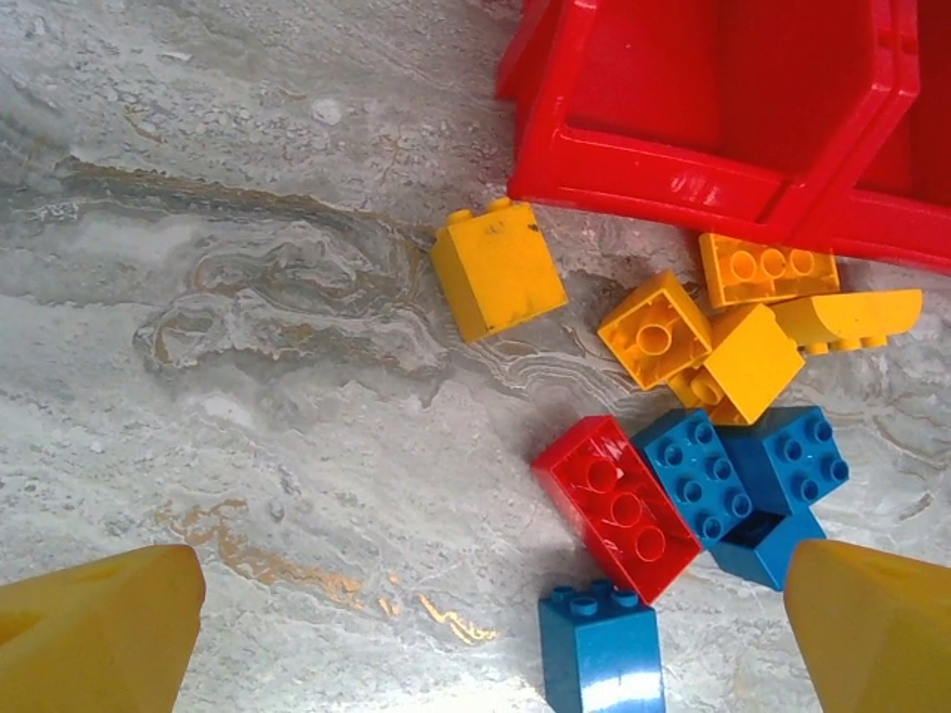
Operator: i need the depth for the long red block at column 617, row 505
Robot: Approximately 21.8 centimeters.
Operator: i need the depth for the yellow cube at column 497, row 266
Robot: Approximately 19.8 centimeters.
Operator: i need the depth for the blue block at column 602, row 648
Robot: Approximately 19.4 centimeters.
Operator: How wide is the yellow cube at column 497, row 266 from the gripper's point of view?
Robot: It's about 4.1 centimeters across.
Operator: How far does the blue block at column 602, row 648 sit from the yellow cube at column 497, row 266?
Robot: Around 13.3 centimeters.
